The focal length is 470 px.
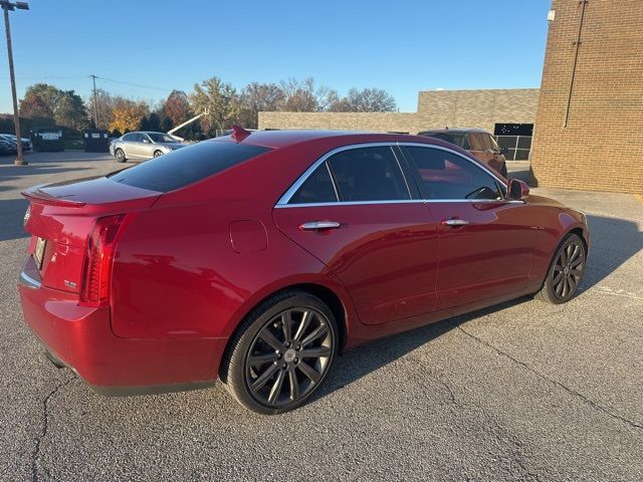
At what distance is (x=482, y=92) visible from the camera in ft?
121

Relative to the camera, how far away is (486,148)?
12953mm

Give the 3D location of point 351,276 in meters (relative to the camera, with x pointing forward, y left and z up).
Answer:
(2.99, -0.19, -0.23)

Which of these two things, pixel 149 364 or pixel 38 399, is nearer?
pixel 149 364

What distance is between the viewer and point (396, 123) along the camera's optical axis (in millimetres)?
41250

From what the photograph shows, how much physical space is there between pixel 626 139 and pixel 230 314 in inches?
604

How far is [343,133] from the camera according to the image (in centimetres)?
341

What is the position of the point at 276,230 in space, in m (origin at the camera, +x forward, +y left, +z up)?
(2.67, 0.26, 0.06)

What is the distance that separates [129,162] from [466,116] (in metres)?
25.7

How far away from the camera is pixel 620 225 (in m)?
9.38

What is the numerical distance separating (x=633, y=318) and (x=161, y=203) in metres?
4.56

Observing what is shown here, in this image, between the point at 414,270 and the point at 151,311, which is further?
the point at 414,270

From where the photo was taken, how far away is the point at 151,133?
24547 mm

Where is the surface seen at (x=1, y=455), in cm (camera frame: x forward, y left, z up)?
(239, 163, -109)

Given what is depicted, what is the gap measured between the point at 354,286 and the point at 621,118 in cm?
1447

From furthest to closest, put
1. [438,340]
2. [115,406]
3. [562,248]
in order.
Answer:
[562,248]
[438,340]
[115,406]

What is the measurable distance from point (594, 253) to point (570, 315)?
10.0 feet

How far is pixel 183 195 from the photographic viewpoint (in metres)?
2.55

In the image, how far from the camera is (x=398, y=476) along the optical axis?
237 centimetres

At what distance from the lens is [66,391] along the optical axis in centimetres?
299

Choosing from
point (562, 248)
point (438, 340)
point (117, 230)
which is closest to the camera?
point (117, 230)

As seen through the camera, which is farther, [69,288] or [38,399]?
[38,399]

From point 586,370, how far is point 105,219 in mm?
3486
